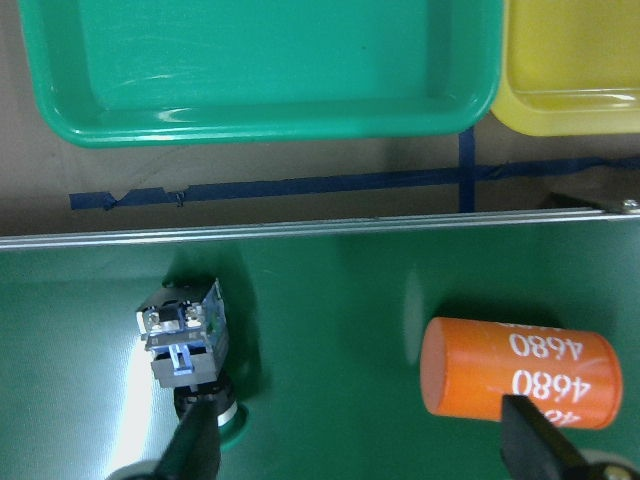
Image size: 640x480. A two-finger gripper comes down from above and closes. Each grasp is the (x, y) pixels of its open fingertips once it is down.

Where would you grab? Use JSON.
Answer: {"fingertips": [[480, 423], [539, 299]]}

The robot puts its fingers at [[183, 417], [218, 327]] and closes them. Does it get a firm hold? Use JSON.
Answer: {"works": false, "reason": "finger_hits_object"}

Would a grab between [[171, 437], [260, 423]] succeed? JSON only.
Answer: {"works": false, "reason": "slips"}

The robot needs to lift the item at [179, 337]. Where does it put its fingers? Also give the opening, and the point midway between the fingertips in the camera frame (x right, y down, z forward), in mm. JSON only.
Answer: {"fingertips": [[147, 381], [253, 366]], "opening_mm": 55, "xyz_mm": [-62, 69, 238]}

